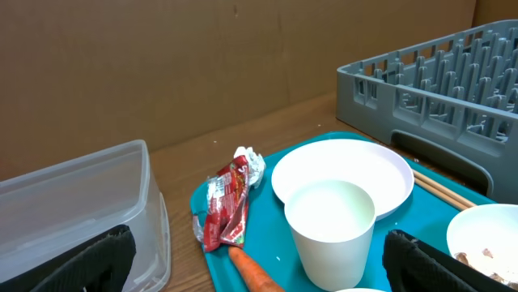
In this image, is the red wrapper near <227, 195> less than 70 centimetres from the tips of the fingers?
Yes.
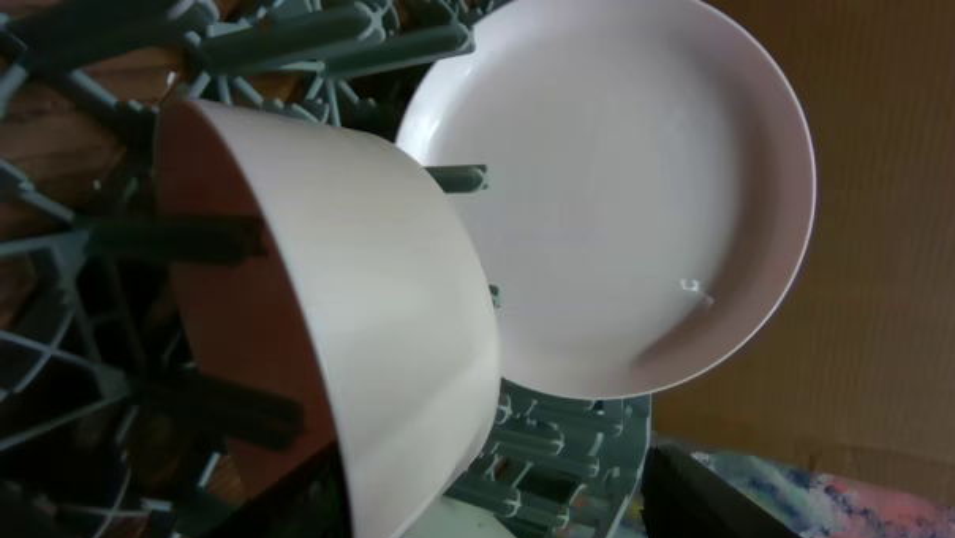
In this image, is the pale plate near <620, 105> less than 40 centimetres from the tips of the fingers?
Yes.
